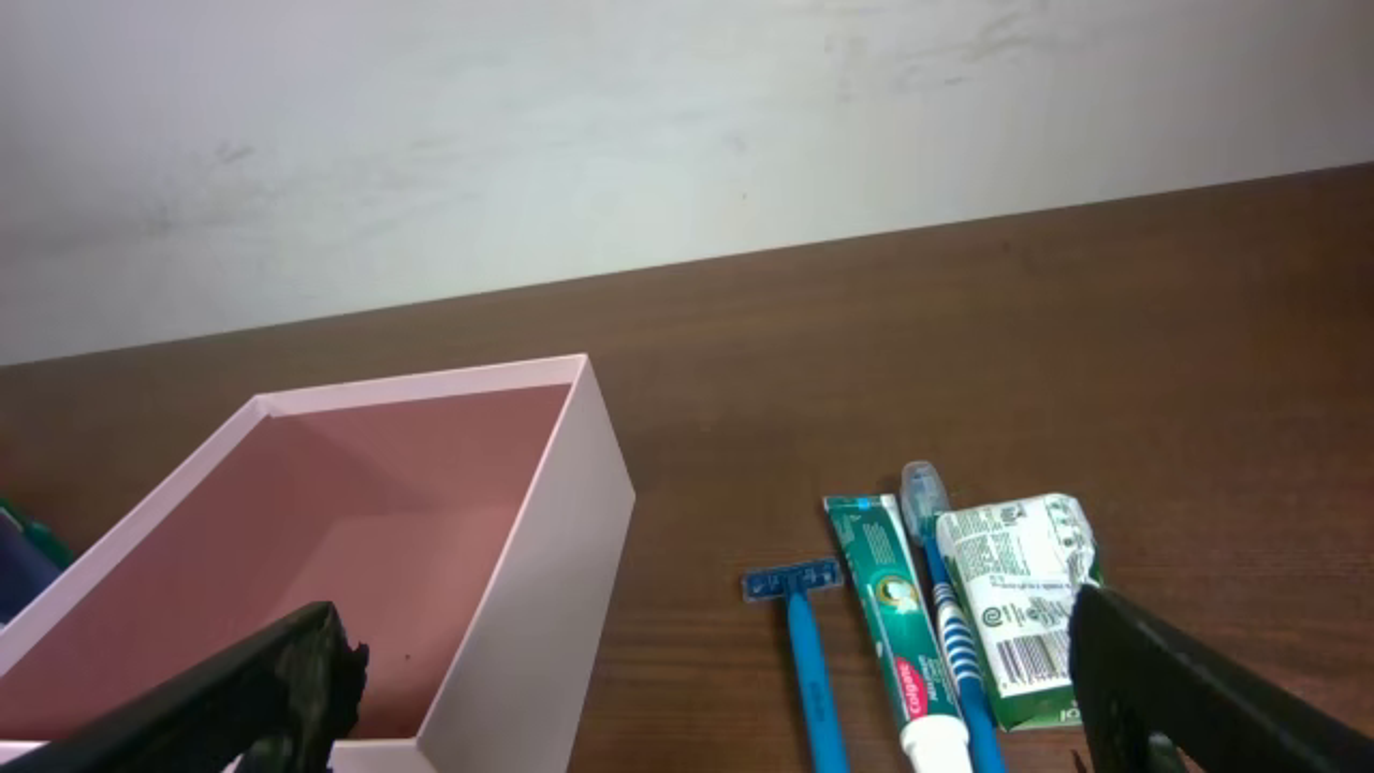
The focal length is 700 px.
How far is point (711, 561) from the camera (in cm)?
32.9
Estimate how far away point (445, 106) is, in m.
0.586
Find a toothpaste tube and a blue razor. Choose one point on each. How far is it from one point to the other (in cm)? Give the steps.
Toothpaste tube: at (866, 516), depth ≈ 31.5 cm
Blue razor: at (769, 582), depth ≈ 30.2 cm
Difference across the image ≈ 5.3 cm
Depth difference = 31.5 − 30.2 = 1.3 cm
Distance = √(difference across the image² + depth difference²) = √(5.3² + 1.3²) = 5.5 cm
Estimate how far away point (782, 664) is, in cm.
27.6
